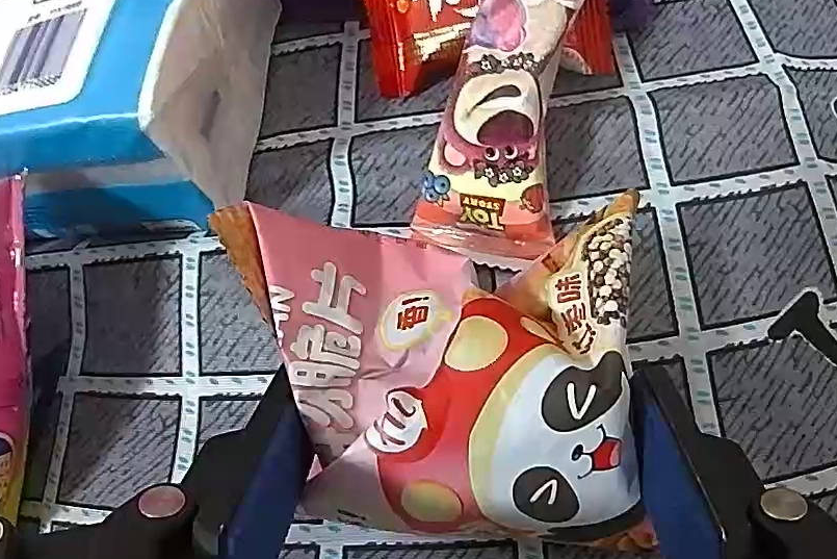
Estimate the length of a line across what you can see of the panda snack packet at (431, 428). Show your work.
Actual size ≈ 5.0 cm
Endpoints: (426, 244), (435, 533)
Size in pixels = √((435 - 426)² + (533 - 244)²) = 289 px
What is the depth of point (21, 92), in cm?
13.3
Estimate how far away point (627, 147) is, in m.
0.17
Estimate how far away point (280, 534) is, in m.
0.09
